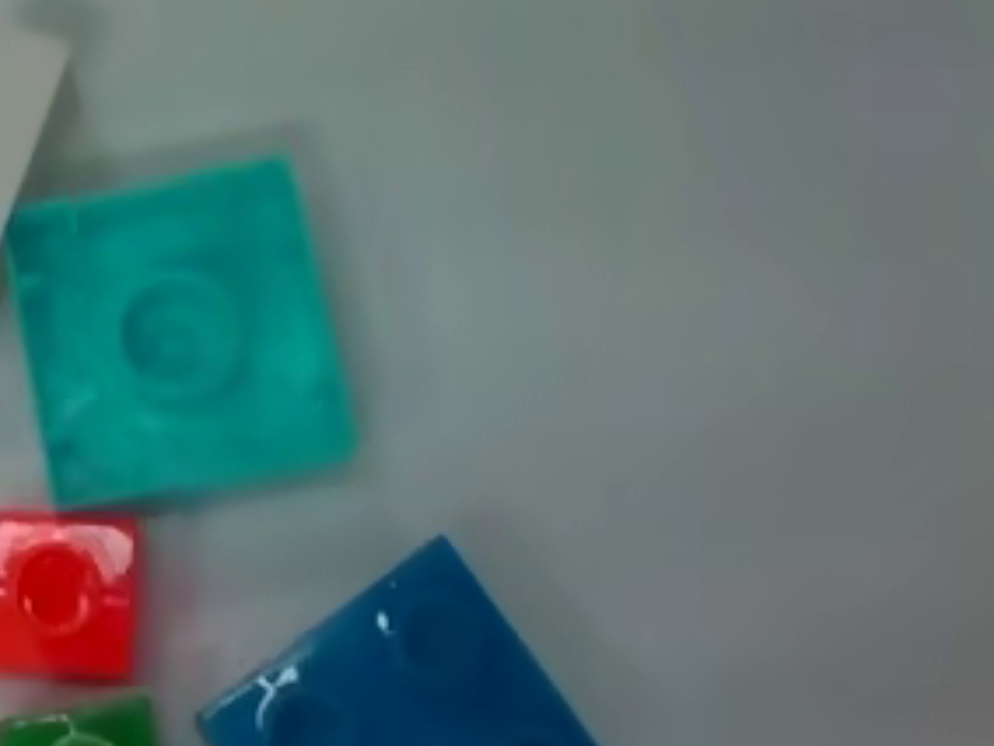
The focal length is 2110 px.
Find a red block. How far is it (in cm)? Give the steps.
Pixel: (54, 572)
Opposite edges: (52, 677), (65, 517)
Size in the image = sqrt((65 - 52)**2 + (677 - 517)**2) = 161 px
Physical size ~ 1.6 cm
Distance = focal length * physical size / size in the image = 2110 * 1.6 / 161 = 21.0 cm
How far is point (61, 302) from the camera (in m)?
0.22
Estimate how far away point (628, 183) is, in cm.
23.4
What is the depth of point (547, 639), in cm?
22.1
